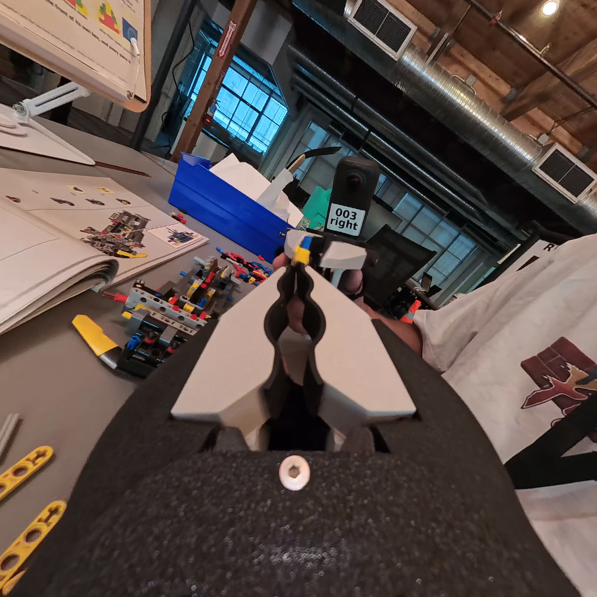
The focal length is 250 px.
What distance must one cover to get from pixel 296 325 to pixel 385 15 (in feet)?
13.066

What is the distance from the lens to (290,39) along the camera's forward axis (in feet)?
15.037

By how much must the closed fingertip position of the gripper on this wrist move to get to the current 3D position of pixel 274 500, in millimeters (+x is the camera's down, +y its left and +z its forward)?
(51, 4, -107)

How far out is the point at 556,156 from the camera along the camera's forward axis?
9.476ft

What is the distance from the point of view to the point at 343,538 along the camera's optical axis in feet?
0.136

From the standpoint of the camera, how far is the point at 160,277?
29.6cm

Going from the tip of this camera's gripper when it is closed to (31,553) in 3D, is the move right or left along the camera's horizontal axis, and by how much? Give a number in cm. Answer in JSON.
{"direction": "left", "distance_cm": 10.4}

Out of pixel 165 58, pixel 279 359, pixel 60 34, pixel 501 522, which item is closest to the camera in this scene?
pixel 501 522

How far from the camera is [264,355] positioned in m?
0.081

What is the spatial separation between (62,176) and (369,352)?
0.476 meters

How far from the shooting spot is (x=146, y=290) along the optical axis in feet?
0.691

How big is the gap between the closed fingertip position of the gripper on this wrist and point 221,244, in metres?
0.397

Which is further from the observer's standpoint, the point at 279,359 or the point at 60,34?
the point at 60,34

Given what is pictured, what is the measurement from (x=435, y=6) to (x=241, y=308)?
4769mm

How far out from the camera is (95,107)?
367.7cm

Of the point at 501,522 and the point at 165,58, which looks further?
the point at 165,58

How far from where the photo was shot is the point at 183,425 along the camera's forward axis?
0.062m

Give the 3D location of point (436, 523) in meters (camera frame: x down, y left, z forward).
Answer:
(0.039, -0.024, 0.043)

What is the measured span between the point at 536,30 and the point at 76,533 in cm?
448.9

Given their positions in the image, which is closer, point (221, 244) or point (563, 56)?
point (221, 244)

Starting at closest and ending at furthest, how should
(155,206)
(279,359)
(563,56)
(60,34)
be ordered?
1. (279,359)
2. (60,34)
3. (155,206)
4. (563,56)

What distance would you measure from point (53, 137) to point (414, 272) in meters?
1.314

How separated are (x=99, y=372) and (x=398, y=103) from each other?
6.058 m

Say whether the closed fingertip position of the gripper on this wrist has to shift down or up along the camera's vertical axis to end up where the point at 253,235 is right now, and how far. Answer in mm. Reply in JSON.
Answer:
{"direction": "up", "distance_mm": 126}

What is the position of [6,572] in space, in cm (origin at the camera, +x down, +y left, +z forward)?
(9.8, 10.4, 9.0)

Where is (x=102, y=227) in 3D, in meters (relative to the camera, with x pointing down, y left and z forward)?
(-0.086, 0.235, 0.301)

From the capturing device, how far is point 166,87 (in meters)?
4.591
